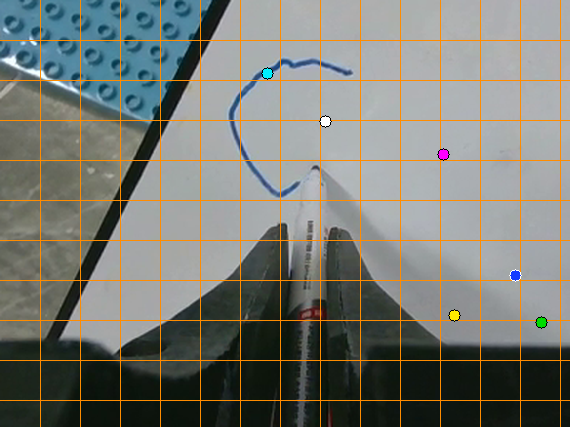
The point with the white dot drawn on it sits 18.9cm from the camera.
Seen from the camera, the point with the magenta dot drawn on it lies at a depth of 18.3cm.
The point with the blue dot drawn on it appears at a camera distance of 18.5cm.
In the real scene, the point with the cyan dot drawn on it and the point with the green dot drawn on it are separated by 12.3cm, point to point.
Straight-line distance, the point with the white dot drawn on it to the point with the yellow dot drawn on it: 8.0cm.
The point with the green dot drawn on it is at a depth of 18.8cm.
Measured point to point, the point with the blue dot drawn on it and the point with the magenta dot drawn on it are 4.6cm apart.
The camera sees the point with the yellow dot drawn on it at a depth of 19.8cm.
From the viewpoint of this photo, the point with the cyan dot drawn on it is 18.7cm away.
